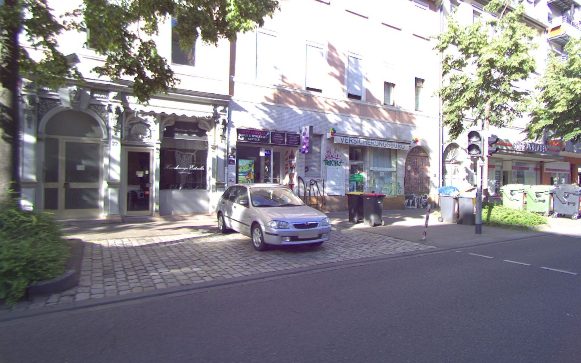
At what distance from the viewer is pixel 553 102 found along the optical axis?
18.2 metres

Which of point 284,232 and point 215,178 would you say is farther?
point 215,178

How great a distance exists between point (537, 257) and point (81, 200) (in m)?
12.3

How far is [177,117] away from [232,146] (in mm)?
2212

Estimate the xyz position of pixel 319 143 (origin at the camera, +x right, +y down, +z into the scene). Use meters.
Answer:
(1.36, -1.69, 15.11)

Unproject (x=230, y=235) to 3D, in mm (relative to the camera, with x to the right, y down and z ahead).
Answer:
(-1612, 1382, 8735)

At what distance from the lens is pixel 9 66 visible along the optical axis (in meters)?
5.23

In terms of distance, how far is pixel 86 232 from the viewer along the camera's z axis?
8.56 m

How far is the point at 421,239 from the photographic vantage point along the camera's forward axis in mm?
8609

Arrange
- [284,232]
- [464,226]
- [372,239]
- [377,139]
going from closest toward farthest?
[284,232]
[372,239]
[464,226]
[377,139]

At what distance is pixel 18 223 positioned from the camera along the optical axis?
504 cm

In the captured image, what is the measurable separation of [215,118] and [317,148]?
503 centimetres

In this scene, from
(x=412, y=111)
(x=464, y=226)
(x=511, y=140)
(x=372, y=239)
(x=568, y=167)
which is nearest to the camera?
(x=372, y=239)

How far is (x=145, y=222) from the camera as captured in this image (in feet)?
34.4

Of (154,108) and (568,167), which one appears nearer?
(154,108)

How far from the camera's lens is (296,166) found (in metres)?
14.3

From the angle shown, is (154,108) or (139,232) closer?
(139,232)

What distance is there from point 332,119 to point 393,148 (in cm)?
432

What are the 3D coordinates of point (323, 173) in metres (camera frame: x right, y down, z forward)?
(1.51, -0.36, 15.06)

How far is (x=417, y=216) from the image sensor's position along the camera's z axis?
1346cm

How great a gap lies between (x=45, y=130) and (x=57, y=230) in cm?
603

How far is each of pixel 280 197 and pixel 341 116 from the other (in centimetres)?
766

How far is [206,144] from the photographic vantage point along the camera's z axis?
42.1ft
